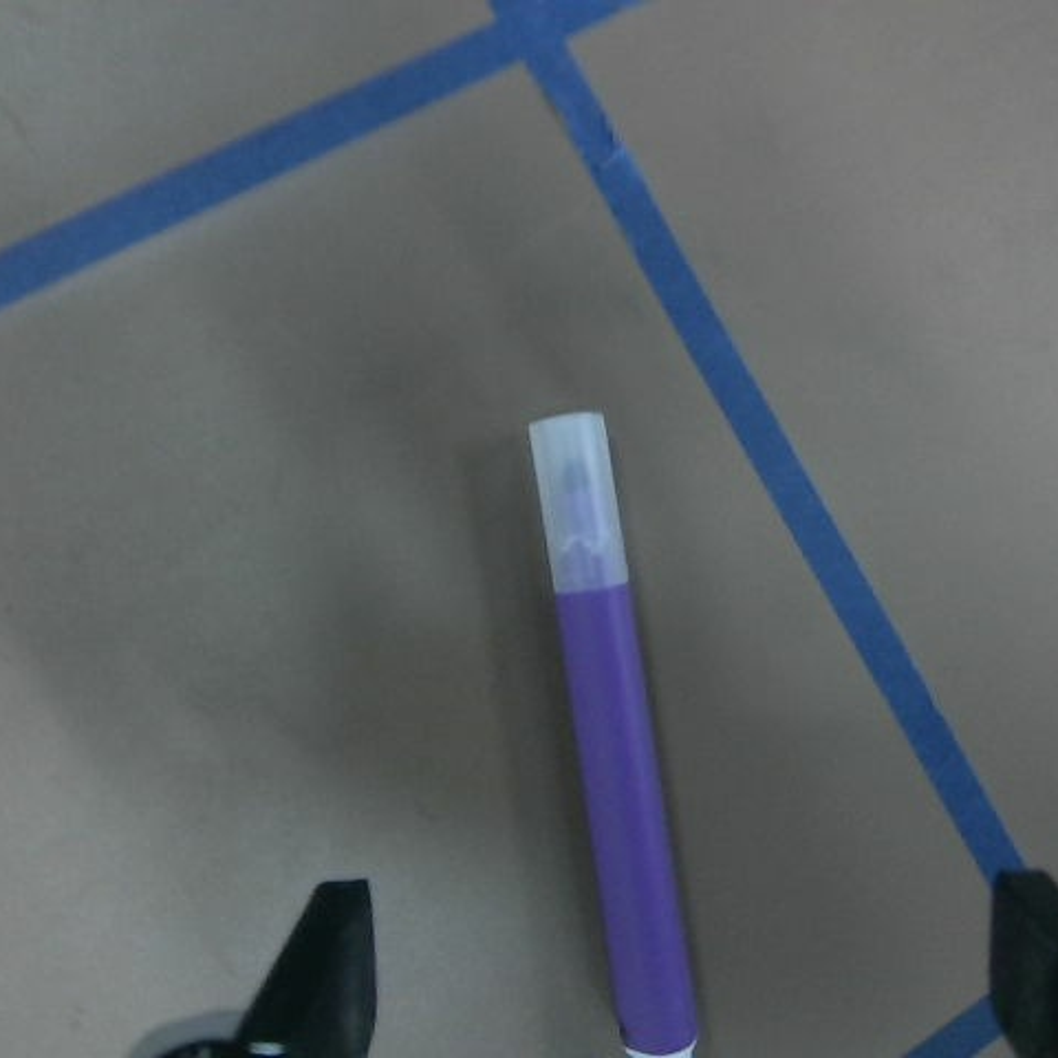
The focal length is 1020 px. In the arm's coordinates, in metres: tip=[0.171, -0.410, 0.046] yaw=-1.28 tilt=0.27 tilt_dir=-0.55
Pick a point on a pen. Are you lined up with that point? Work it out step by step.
Pen: pixel (642, 920)
Going straight down, the gripper lands at: (611, 830)
Error right in the image ≈ 0.006 m
Error up in the image ≈ -0.018 m
Image right, in the arm's axes = (cos(yaw), sin(yaw)) = (cos(-1.28), sin(-1.28)) = (0.287, -0.958)
Image up, in the arm's axes = (-sin(yaw), cos(yaw)) = (0.958, 0.287)
Move = error right · image right + error up · image up = 0.006 · (0.287, -0.958) + (-0.018) · (0.958, 0.287) = (-0.016, -0.011) m
New position = tip + move = (0.171, -0.410) + (-0.016, -0.011) = (0.155, -0.421) m
Length of the move = √((-0.016)² + (-0.011)²) = 0.019 m
Lined up (within 0.02 m)? 0.019 < 0.02, so yes
